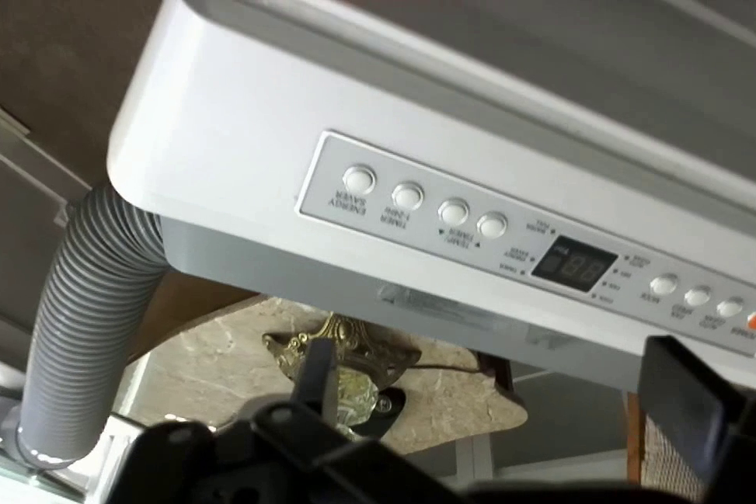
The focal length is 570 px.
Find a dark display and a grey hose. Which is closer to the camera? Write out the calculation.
Dark display: at (574, 263), depth ≈ 31.6 cm
Grey hose: at (90, 325), depth ≈ 75.5 cm
Depths: 31.6 < 75.5
Closer: dark display
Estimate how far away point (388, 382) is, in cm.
86.9
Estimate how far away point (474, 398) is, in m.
1.002
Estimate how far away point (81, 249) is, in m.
0.702
